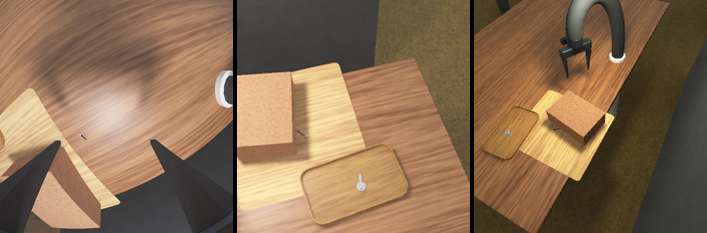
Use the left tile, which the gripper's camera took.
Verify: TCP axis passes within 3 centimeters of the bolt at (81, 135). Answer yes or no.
No.
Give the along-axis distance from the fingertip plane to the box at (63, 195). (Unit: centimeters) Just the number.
1.1
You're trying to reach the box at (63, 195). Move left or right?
left
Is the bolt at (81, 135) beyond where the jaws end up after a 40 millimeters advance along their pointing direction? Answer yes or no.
Yes.
